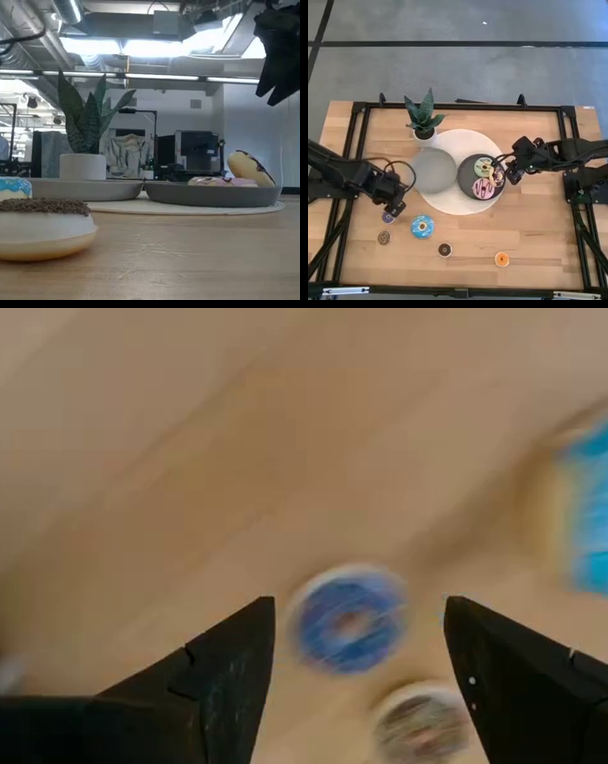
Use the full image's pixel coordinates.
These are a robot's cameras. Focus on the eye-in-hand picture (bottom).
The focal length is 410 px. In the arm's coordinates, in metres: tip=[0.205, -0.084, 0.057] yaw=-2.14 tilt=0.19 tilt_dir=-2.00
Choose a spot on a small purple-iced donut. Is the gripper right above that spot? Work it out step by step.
Small purple-iced donut: pixel (347, 619)
Going straight down, the gripper lands at: (304, 534)
Gap right in the picture ≈ 0.020 m
Gap up in the picture ≈ -0.042 m
Picture right, in the arm's axes = (cos(yaw), sin(yaw)) = (cos(-2.14), sin(-2.14)) = (-0.539, -0.842)
Picture up, in the arm's axes = (-sin(yaw), cos(yaw)) = (0.842, -0.539)
Move = gap right × picture right + gap up × picture up = 0.020 × (-0.539, -0.842) + (-0.042) × (0.842, -0.539) = (-0.046, 0.006) m
New position = tip + move = (0.205, -0.084) + (-0.046, 0.006) = (0.159, -0.078) m
Distance to move = √((-0.046)² + 0.006²) = 0.046 m
Lined up (within 0.02 m)? 0.046 ≥ 0.02, so no
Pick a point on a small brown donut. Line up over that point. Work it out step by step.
Small brown donut: pixel (419, 721)
Going straight down, the gripper lands at: (304, 534)
Gap right in the picture ≈ 0.055 m
Gap up in the picture ≈ -0.098 m
Picture right, in the arm's axes = (cos(yaw), sin(yaw)) = (cos(-2.14), sin(-2.14)) = (-0.539, -0.842)
Picture up, in the arm's axes = (-sin(yaw), cos(yaw)) = (0.842, -0.539)
Move = gap right × picture right + gap up × picture up = 0.055 × (-0.539, -0.842) + (-0.098) × (0.842, -0.539) = (-0.112, 0.007) m
New position = tip + move = (0.205, -0.084) + (-0.112, 0.007) = (0.093, -0.077) m
Distance to move = √((-0.112)² + 0.007²) = 0.112 m
Lined up before moving (within 0.02 m)? 0.112 ≥ 0.02, so no
